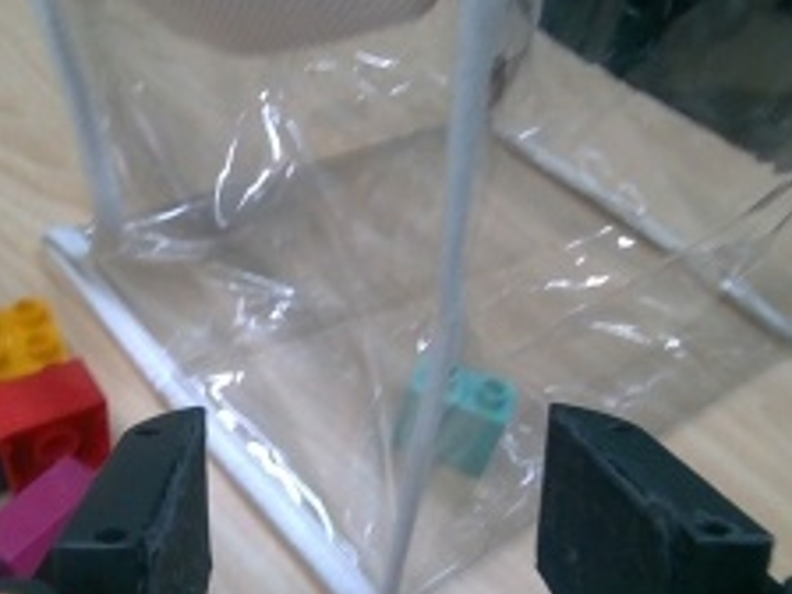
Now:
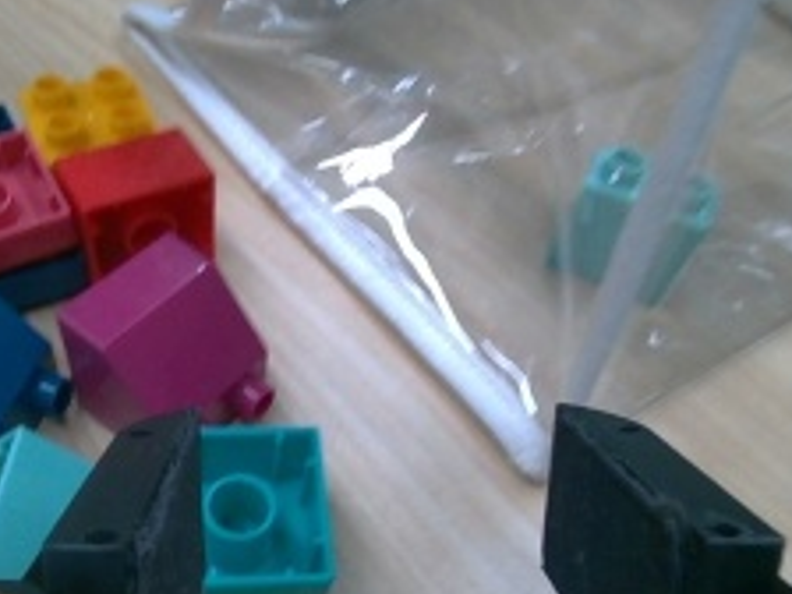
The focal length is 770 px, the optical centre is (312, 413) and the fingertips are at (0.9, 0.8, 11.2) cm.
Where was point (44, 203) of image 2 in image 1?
out of view
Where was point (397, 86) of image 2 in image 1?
[273, 289]
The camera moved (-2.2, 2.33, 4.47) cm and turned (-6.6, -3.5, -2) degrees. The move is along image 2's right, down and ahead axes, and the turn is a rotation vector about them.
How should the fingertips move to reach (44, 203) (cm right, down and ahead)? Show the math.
Match in image 1: out of view, so can't triangulate
Depth ≈ 17.6 cm
Right of the camera = (x - centre x) × depth / focal length = (44 - 312) × 17.6 / 770 = -6.1 cm
Down from the camera = (y - centre y) × depth / focal length = (203 - 413) × 17.6 / 770 = -4.8 cm
Offset = (right, down, depth) - fingertips = (-6.1, -4.8, 17.6) - (0.9, 0.8, 11.2) = (-7.0, -5.6, 6.4) cm
If I closed now, would that point be between the fingertips? no
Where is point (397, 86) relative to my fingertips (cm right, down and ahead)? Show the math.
Match in image 1: (273, 289)
Lens distortion: small
Without the rotation = (273, 289) rotated by (6.6, 3.5, 2) degrees = (326, 196)
Disparity in y = 196 - 86 = 110 px
Pixels from centre = 196 - 413 = -217 px
Depth = (focal length × move down - pixels from centre × move ahead) / disparity = (770 × 2.33 - (-217) × 4.47) / 110 = (1794.1 - (-969.99)) / 110 = 2764.09 / 110 = 25.1 cm
Right of the camera = (x - centre x) × depth / focal length = (397 - 312) × 25.1 / 770 = 2.8 cm
Down from the camera = (y - centre y) × depth / focal length = (86 - 413) × 25.1 / 770 = -10.7 cm
Offset = (right, down, depth) - fingertips = (2.8, -10.7, 25.1) - (0.9, 0.8, 11.2) = (1.9, -11.5, 13.9) cm
If I closed now, would that point be between the fingertips? no
